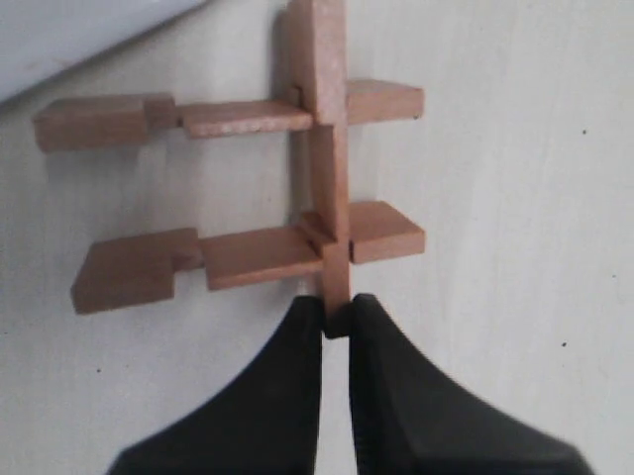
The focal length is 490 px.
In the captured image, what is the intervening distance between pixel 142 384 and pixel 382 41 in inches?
4.31

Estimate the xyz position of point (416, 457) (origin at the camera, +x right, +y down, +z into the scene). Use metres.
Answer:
(0.011, 0.026, 0.053)

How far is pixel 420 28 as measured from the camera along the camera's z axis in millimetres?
127

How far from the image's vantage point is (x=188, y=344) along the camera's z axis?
13.2 cm

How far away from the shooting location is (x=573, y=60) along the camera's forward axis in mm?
147

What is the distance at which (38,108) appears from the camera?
104mm

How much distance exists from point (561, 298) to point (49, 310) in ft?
0.533

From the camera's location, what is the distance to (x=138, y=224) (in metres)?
0.118

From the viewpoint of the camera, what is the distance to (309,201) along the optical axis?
5.16 inches

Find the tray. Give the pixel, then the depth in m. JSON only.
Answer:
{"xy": [80, 24], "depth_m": 0.103}

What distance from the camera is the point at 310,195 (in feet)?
0.428

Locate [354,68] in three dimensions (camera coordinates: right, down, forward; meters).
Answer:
(0.010, -0.038, 0.125)

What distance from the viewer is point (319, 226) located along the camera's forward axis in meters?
0.119

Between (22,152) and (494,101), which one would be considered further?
(494,101)

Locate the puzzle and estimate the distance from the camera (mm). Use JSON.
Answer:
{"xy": [253, 248], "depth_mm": 118}

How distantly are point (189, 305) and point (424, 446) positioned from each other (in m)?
0.086

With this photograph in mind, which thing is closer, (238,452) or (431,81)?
(238,452)

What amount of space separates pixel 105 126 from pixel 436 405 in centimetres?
7.3

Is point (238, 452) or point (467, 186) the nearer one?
point (238, 452)
